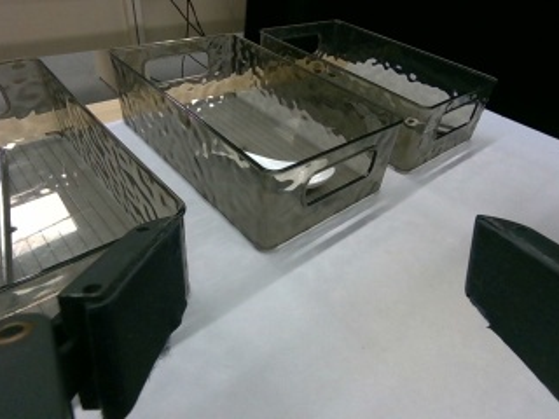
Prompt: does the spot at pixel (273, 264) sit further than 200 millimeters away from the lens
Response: Yes.

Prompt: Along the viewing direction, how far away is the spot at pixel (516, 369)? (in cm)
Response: About 23.2 centimeters.

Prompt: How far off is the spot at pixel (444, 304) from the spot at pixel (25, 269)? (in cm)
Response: About 29.2 centimeters.

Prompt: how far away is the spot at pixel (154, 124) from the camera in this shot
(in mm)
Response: About 361 millimeters.

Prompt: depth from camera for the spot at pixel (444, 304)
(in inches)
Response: About 10.5 inches.

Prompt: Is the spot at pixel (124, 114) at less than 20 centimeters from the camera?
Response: No.

